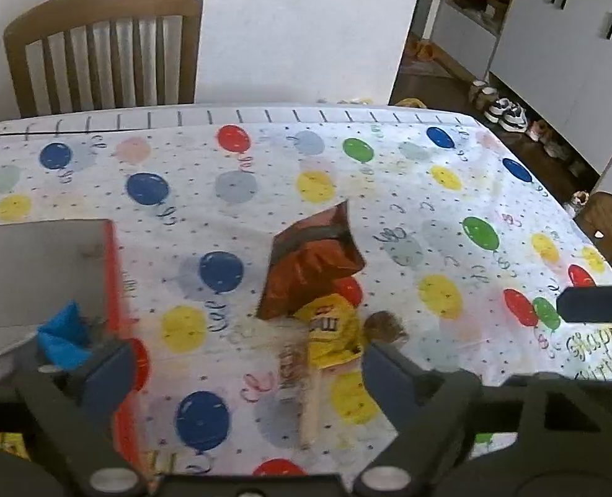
Taking 0.13m as the threshold, is the wooden stick at column 312, row 406 beyond it from the camera? (Y/N)

Y.

distance the yellow packet at column 330, row 328 and the balloon-print cloth at column 435, row 189
Report lengths in m. A rough figure will do. Digits only.

0.27

What's the front-to-back distance from the balloon-print cloth at column 435, row 189 to the wooden chair at column 103, row 46, relative to the camera (m)? A rough figure will do. Digits only.

0.35

Distance of the blue packet at column 64, row 334 from the lens (m)? A rough figure will do. Digits only.

0.23

